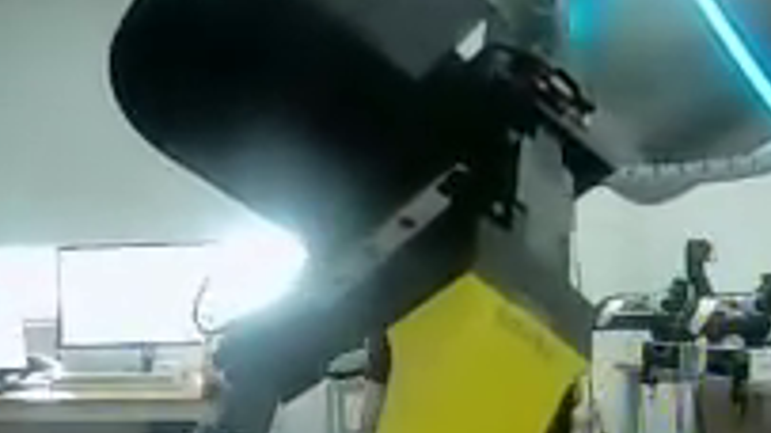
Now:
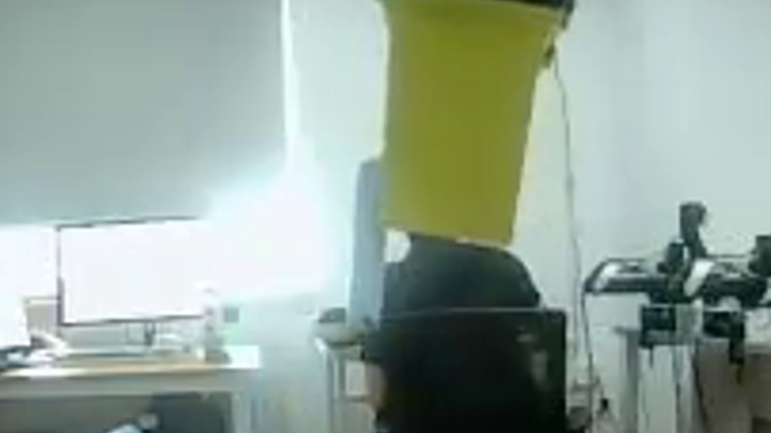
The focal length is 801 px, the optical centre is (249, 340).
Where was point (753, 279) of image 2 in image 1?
[758, 317]
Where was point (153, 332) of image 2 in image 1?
[152, 358]
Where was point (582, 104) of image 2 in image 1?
hidden
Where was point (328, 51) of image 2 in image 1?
hidden
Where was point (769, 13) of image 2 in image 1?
out of view
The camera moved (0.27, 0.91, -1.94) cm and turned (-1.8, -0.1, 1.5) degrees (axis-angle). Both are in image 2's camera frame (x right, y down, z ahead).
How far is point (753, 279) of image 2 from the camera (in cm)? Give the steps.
Same point in image 1: (758, 317)
Lens distortion: too large to triangulate
Estimated depth ≈ 171.0 cm
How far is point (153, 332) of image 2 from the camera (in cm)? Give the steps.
Same point in image 1: (152, 358)
Lens distortion: small
Corrected for the turn = (152, 358) rotated by (1.8, 0.1, -1.5) degrees = (154, 335)
Parallax in y = 335 - 332 = 3 px, too small to triangulate
Estimated depth ≈ 256.4 cm
